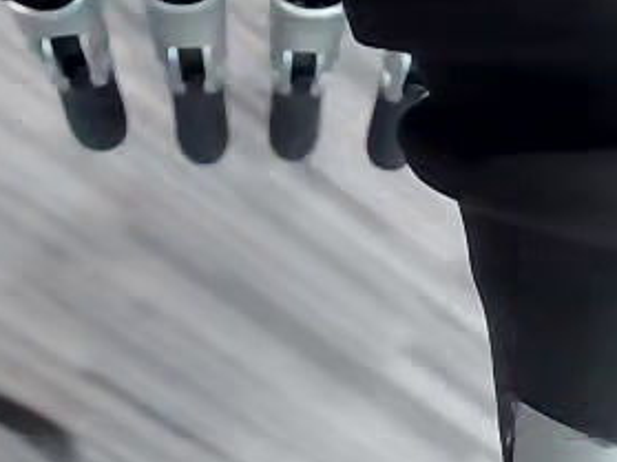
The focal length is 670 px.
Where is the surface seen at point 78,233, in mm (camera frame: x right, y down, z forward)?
(-173, 2, 487)

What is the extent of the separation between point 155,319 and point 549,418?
17.83 inches

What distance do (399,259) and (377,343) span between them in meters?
0.07

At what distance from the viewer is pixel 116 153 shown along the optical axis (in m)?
0.50

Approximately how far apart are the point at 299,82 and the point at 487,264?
11.6 cm

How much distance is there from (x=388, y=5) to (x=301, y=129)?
143 millimetres

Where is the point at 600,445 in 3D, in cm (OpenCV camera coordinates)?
(3.0, 2.3, 7.1)

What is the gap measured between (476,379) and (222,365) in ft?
0.77

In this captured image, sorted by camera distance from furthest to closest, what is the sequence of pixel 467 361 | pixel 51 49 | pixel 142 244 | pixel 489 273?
pixel 467 361, pixel 142 244, pixel 51 49, pixel 489 273

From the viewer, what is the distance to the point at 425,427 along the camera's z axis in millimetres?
576

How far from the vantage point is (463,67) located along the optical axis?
0.07 m

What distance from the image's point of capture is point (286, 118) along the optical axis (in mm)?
203

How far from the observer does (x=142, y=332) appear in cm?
49.6

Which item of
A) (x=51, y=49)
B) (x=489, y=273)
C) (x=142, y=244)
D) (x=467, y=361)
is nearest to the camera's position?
(x=489, y=273)

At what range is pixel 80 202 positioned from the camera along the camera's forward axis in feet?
1.61

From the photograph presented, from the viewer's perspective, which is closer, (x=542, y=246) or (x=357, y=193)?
(x=542, y=246)

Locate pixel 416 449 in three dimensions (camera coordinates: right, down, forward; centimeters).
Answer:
(9.3, 19.0, 57.0)

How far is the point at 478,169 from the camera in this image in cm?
6.7

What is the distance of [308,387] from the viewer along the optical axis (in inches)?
21.27

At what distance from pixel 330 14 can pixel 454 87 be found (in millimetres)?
89

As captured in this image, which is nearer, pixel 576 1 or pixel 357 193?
pixel 576 1

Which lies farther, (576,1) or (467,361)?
(467,361)

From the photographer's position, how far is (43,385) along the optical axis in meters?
0.47
